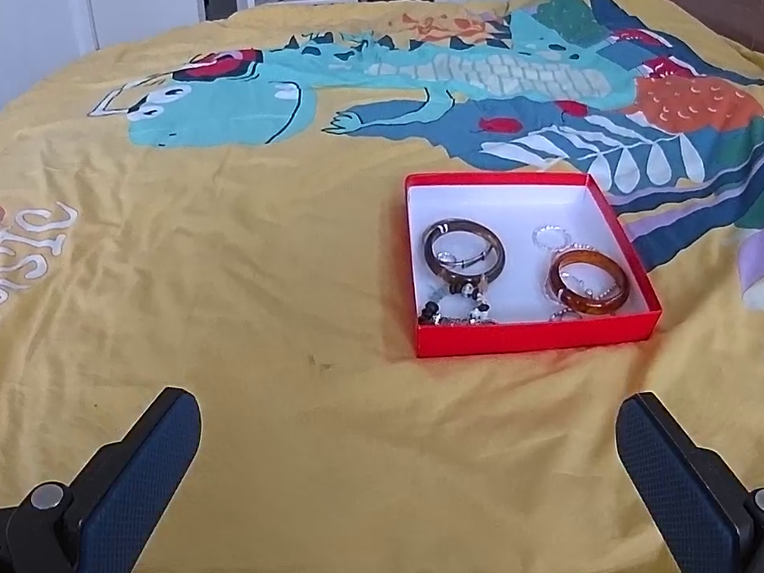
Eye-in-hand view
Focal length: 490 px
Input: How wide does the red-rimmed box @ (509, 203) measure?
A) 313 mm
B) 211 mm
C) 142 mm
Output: B
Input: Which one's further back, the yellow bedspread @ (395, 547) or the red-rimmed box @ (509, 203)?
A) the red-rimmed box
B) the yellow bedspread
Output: A
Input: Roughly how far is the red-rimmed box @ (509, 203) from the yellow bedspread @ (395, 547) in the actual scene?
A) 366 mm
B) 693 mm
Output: A
